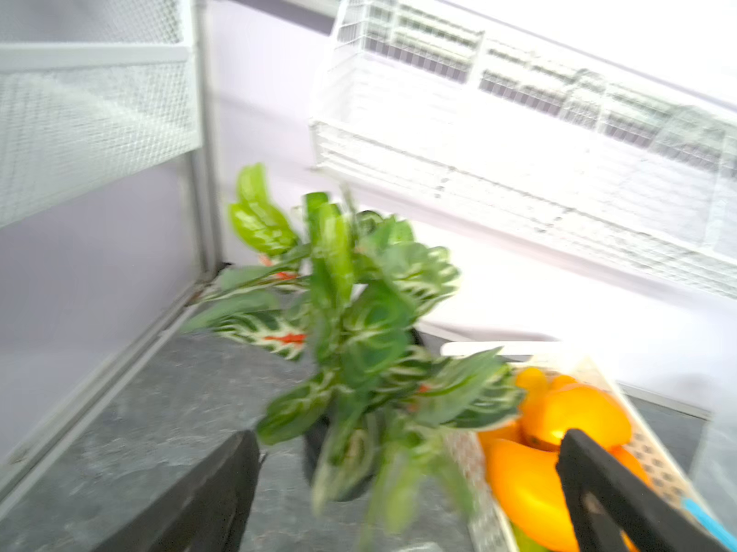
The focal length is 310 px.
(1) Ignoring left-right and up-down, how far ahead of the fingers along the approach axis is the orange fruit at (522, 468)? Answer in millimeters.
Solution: The remaining forward travel before the fingers are even with the orange fruit at (522, 468) is 117 millimeters.
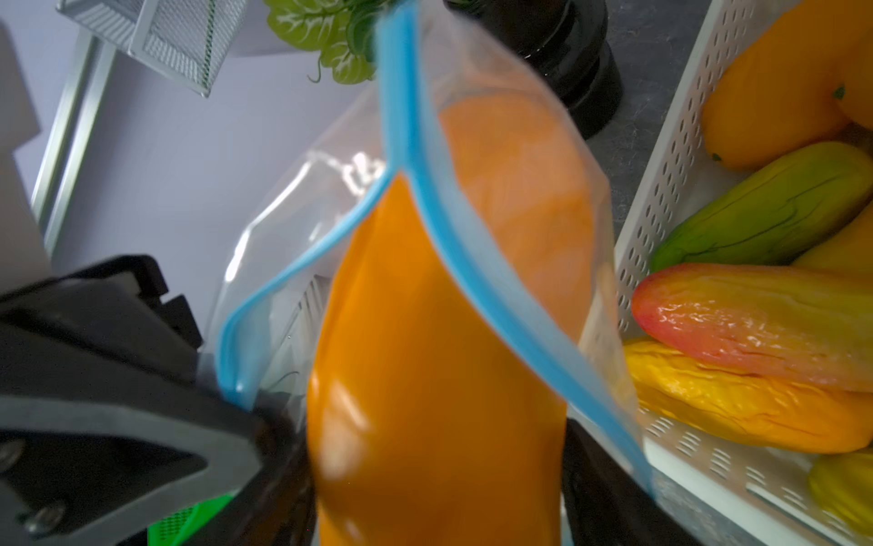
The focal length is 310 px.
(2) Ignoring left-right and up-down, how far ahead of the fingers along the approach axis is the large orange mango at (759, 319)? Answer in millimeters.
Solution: The remaining forward travel before the fingers are even with the large orange mango at (759, 319) is 60 millimeters.
